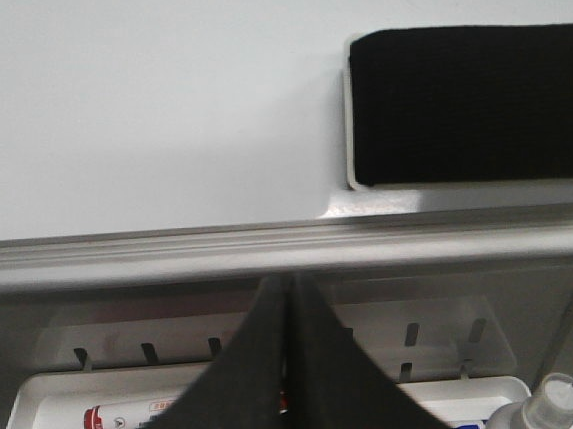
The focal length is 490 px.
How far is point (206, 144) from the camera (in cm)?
19.3
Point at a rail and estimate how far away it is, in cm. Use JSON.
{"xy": [288, 245], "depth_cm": 19.1}
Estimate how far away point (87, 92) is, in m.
0.194
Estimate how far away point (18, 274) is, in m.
0.186
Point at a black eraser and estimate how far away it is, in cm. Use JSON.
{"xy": [479, 103], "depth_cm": 16.5}
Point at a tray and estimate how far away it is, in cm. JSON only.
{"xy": [48, 393], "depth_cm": 29.5}
